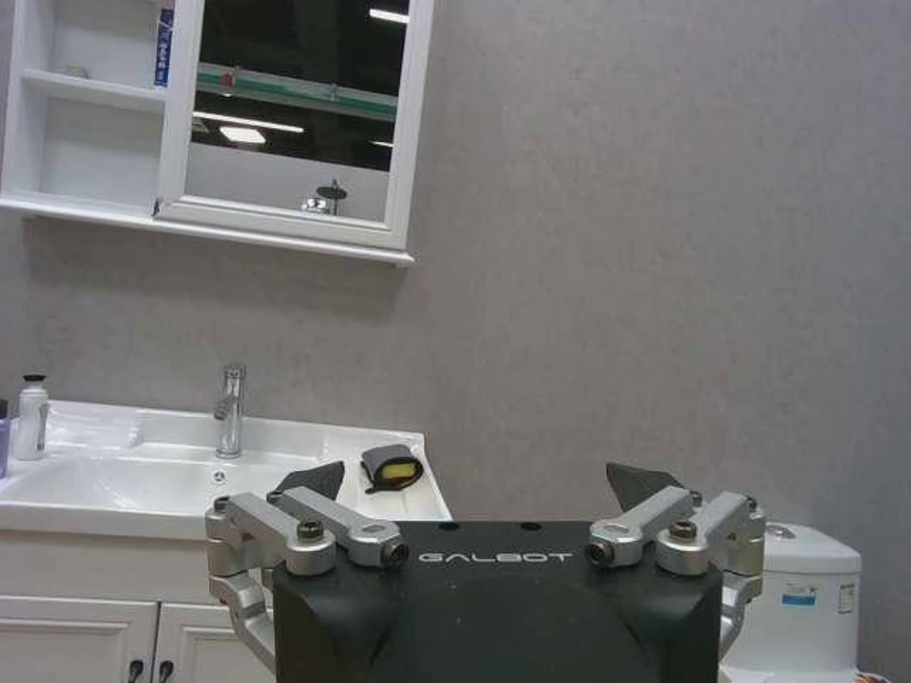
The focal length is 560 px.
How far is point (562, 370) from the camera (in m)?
1.301
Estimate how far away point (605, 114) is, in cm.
126.7
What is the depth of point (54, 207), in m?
1.026
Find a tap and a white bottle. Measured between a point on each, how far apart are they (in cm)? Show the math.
Tap: at (229, 409), depth: about 112.0 cm
White bottle: at (33, 399), depth: about 94.9 cm
Offset across the image: about 27.6 cm
Depth offset = 112.0 - 94.9 = 17.1 cm
Total distance = sqrt(offset across the image^2 + depth offset^2) = sqrt(27.6^2 + 17.1^2) = 32.5 cm
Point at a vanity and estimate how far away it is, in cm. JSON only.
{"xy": [106, 601], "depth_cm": 75.3}
